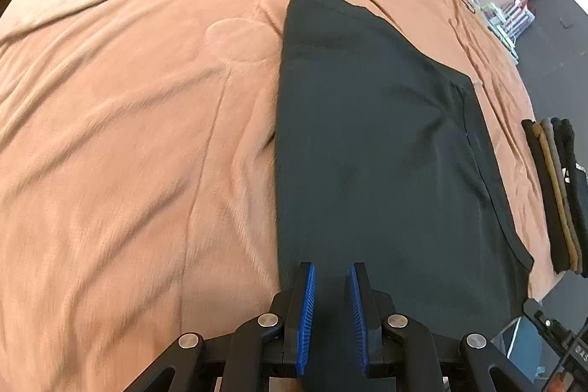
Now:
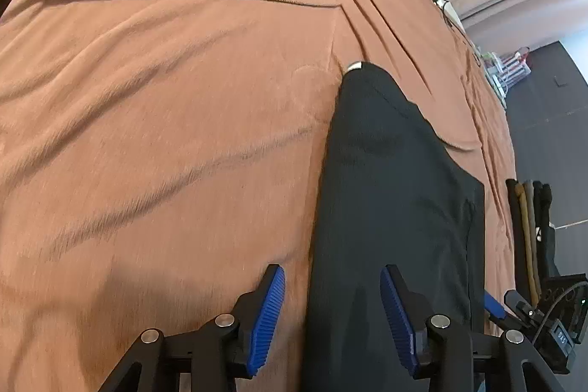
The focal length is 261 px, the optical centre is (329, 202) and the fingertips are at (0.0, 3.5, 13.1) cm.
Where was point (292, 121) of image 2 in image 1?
[198, 66]
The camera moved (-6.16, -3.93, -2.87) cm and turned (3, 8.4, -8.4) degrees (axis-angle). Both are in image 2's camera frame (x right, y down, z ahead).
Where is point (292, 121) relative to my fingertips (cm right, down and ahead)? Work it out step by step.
Same point in image 1: (198, 66)
Lens distortion: too large to triangulate
Depth ~ 14.9 cm
Right of the camera ~ -2.2 cm
Down from the camera ~ -4.8 cm
From the fingertips = (right, down, depth) - fingertips = (-2.2, -4.8, 14.9) - (0.0, 3.5, 13.1) = (-2.2, -8.3, 1.8) cm
Between the fingers? no
